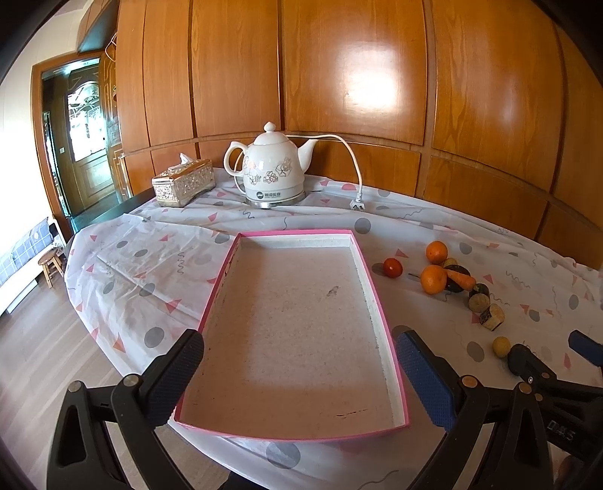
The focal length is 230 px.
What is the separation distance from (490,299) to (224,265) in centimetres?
41.7

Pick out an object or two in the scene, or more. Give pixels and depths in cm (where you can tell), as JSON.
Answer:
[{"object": "empty pink-rimmed tray", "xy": [308, 333], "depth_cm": 24.6}, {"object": "small yellow fruit", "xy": [501, 346]}, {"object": "white floral electric kettle", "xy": [270, 168], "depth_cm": 47.6}, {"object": "small red tomato", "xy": [393, 268], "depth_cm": 31.4}, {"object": "tissue box", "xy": [184, 183], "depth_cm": 56.3}]

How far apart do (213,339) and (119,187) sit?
274.4 centimetres

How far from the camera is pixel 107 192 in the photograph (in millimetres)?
2767

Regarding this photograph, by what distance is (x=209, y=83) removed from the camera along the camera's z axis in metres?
0.56

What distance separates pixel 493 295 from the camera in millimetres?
284

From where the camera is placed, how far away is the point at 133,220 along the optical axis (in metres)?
0.53

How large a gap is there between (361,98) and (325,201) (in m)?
0.28

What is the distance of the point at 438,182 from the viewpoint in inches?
18.48

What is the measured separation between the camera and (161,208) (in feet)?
1.88

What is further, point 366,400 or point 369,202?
point 369,202

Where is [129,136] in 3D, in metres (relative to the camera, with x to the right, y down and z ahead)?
(-0.955, -0.709, 0.886)

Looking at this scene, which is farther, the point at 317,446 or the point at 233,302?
the point at 233,302

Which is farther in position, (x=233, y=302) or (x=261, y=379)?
(x=233, y=302)

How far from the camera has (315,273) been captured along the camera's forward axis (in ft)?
1.07

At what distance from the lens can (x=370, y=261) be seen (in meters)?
0.35

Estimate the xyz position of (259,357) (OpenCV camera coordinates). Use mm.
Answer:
(-41, 96, 221)

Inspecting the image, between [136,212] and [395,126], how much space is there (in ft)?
2.56
